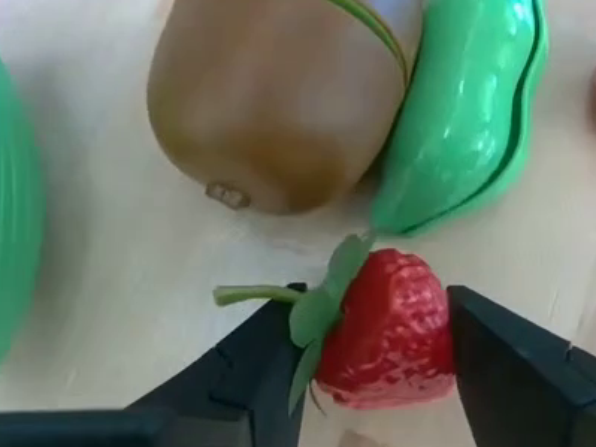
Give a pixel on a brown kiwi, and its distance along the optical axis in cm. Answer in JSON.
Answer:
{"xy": [278, 76], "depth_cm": 8.2}

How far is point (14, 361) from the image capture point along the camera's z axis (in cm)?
11.8

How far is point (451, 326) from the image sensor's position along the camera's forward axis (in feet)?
0.319

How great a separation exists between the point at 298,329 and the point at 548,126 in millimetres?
85

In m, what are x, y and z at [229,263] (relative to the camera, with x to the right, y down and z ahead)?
(-0.016, 0.010, 0.119)

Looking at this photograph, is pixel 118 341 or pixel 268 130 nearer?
pixel 268 130

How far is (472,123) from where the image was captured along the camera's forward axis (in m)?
0.096

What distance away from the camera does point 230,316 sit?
0.116m

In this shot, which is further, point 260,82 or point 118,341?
point 118,341

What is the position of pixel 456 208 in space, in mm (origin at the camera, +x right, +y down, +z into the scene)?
(34, -3, 103)

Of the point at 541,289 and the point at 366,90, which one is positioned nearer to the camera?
the point at 366,90

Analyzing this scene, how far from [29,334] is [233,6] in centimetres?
8.8

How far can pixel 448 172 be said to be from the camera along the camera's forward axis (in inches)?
3.84

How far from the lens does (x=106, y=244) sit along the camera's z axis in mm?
122

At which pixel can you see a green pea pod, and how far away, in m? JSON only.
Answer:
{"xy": [466, 90], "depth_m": 0.096}

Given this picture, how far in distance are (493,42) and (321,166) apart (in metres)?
0.046

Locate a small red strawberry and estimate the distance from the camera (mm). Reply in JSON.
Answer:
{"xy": [381, 328], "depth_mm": 91}

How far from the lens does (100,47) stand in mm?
135

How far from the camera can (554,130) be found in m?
0.119

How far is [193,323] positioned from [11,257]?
0.040m
